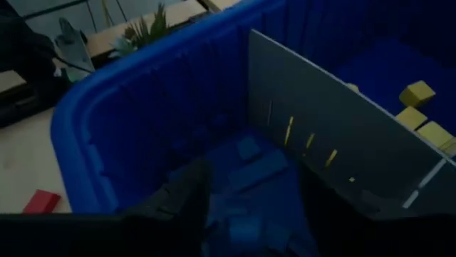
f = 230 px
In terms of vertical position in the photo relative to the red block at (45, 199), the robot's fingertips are further up.
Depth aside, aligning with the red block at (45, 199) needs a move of 28.2 centimetres left and 15.9 centimetres down.
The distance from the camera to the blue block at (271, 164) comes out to 33.8 centimetres.
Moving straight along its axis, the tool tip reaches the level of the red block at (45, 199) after 18.2 centimetres.
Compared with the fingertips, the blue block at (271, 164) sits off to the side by 5.0 centimetres right.
